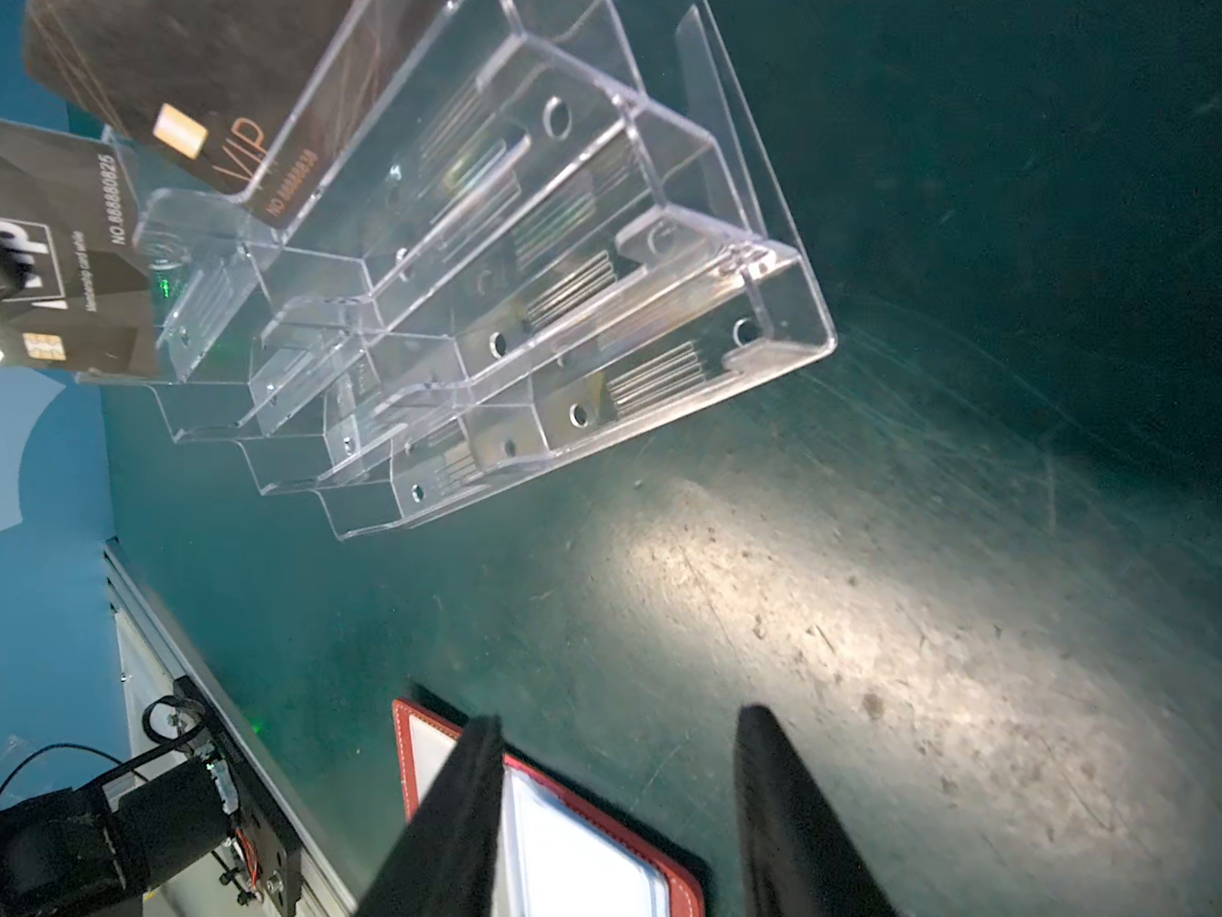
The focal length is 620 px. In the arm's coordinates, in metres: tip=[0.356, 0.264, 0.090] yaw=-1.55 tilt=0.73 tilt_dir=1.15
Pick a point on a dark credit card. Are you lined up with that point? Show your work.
Dark credit card: pixel (22, 183)
Going straight down, the gripper lands at: (790, 590)
Offset right in the image: about -0.157 m
Offset up in the image: about 0.091 m
Image right, in the arm's axes = (cos(yaw), sin(yaw)) = (cos(-1.55), sin(-1.55)) = (0.021, -1.000)
Image up, in the arm's axes = (-sin(yaw), cos(yaw)) = (1.000, 0.021)
Move = offset right * image right + offset up * image up = -0.157 * (0.021, -1.000) + 0.091 * (1.000, 0.021) = (0.088, 0.159) m
New position = tip + move = (0.356, 0.264) + (0.088, 0.159) = (0.444, 0.423) m
Distance to move = sqrt(0.088^2 + 0.159^2) = 0.182 m
Lined up (within 0.02 m)? 0.182 >= 0.02, so no
